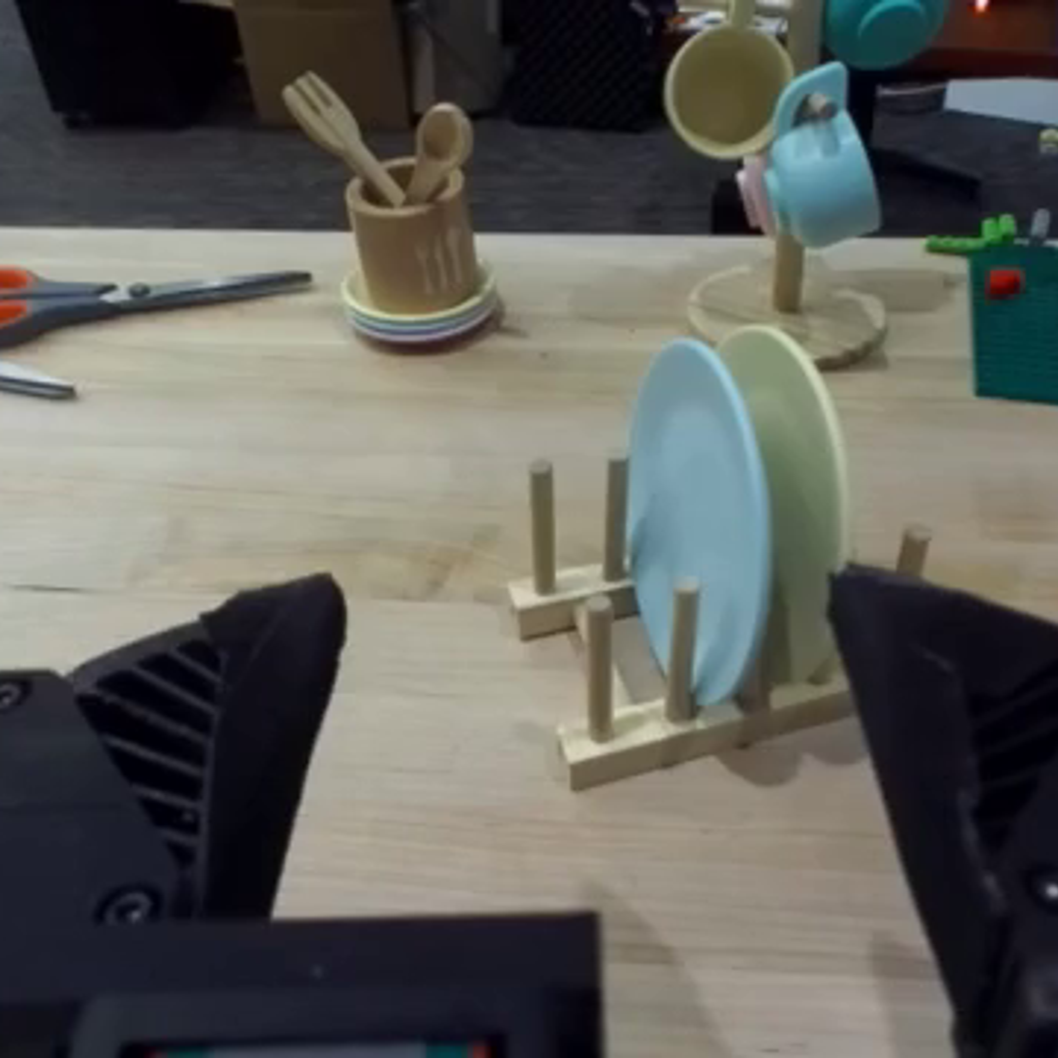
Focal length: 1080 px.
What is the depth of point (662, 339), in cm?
55.0
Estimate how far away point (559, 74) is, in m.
3.00
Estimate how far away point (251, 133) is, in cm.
311.3
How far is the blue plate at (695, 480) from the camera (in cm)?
32.9
